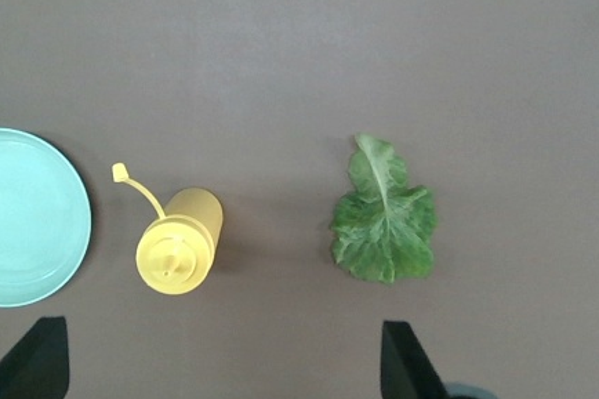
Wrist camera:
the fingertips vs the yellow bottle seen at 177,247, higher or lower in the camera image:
lower
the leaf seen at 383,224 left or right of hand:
right
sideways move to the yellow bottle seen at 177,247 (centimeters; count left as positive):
5.8
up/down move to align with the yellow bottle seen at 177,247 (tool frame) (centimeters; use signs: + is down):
5.8
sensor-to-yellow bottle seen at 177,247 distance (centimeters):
43.2
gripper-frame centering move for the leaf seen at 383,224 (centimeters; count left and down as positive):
[-14.2, 8.0]
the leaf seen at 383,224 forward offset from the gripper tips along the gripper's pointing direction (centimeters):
41.0
